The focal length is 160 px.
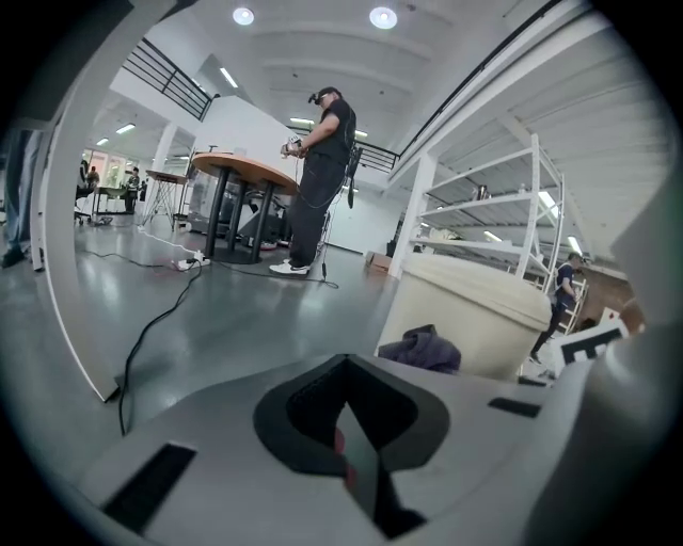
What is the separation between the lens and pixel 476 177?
52.93 inches

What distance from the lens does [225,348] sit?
1.323 ft

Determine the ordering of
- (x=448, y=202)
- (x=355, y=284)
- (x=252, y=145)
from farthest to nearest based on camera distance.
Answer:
(x=252, y=145) > (x=448, y=202) > (x=355, y=284)

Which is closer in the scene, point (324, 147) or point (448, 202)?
point (324, 147)

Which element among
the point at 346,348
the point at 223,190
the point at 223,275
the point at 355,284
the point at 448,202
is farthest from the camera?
the point at 448,202

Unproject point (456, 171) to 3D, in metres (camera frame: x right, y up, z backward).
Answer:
(2.436, 2.229, -2.685)

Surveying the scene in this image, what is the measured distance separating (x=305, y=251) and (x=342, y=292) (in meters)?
0.423

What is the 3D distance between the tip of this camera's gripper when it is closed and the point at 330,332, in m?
0.610

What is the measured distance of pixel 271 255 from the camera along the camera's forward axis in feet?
5.933

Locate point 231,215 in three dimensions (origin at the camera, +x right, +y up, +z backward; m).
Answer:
(-1.610, 0.845, -1.973)

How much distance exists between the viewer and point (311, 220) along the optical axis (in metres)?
1.126

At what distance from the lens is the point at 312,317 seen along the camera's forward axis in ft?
2.500

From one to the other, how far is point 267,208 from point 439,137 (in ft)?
9.021

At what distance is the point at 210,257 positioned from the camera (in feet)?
3.549

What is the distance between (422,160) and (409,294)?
327.2 centimetres

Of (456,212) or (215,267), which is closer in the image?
(215,267)

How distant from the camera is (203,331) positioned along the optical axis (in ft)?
1.379

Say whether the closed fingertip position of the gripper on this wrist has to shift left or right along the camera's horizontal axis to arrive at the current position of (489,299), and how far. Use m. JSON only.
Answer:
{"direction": "right", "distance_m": 0.167}

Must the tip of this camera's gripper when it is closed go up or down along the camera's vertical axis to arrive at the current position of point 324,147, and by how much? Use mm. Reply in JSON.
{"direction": "up", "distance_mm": 975}

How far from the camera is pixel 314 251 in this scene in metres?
1.249

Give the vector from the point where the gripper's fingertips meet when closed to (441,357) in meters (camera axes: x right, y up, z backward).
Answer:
(0.104, -0.042, -0.045)

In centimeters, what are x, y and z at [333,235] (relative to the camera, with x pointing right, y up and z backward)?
(-35.0, 146.9, -589.1)

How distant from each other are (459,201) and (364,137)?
20.978ft

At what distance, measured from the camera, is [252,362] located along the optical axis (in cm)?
39.9

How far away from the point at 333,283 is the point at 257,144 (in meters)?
3.901

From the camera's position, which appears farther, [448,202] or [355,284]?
[448,202]

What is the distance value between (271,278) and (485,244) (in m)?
1.727
